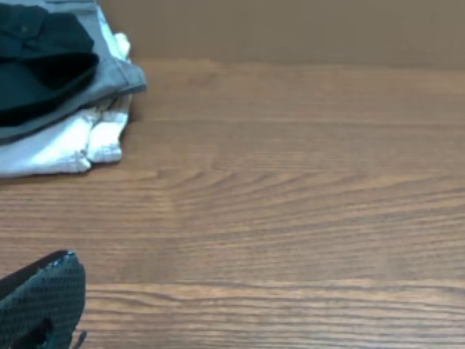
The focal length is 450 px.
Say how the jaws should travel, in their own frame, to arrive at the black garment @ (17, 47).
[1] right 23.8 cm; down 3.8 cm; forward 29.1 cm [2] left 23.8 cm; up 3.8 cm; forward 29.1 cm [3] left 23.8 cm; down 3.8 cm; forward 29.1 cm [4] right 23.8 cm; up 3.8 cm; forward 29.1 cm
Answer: 3
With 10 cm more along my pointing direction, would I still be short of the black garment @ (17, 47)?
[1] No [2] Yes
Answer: 2
